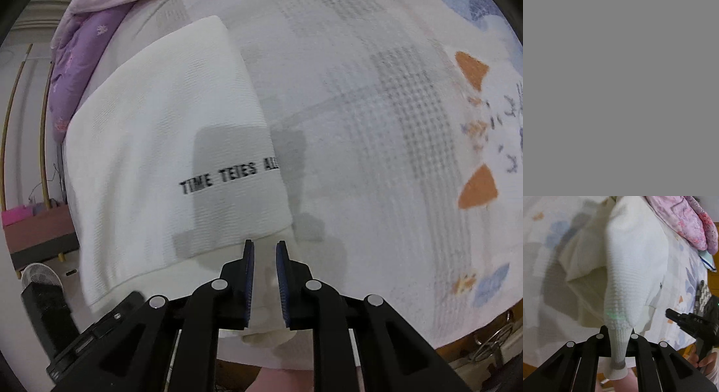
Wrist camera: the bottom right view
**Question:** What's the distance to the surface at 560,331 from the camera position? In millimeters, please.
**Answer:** 207 millimeters

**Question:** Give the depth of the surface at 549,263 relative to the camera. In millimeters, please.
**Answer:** 186 millimeters

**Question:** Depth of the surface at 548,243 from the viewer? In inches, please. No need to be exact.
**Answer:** 7 inches

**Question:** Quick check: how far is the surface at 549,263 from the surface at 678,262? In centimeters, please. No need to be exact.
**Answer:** 58 centimeters

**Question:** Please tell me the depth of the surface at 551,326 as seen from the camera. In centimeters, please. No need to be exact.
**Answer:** 20 centimeters

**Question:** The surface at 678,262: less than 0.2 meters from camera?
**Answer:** no

